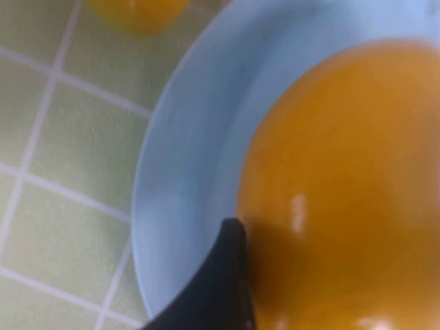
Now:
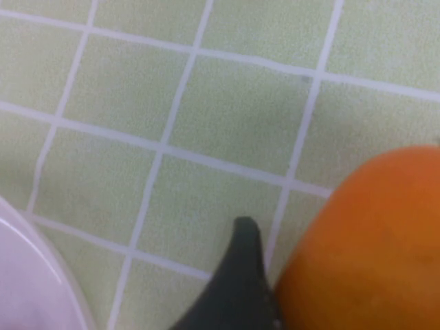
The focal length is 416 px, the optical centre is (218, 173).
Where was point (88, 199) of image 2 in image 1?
out of view
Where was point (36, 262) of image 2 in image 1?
out of view
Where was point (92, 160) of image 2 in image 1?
out of view
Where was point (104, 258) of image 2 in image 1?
out of view
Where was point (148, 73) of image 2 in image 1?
out of view
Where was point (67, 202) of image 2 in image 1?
out of view
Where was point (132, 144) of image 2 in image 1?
out of view
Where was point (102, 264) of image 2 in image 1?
out of view
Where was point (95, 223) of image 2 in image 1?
out of view
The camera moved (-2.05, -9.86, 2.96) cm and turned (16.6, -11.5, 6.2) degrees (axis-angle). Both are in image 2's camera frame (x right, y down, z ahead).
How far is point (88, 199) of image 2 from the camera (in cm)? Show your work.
Same point in image 1: out of view, so can't triangulate
Estimated depth: about 18.5 cm
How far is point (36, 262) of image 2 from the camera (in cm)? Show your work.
Same point in image 1: out of view, so can't triangulate
Estimated depth: about 18.2 cm
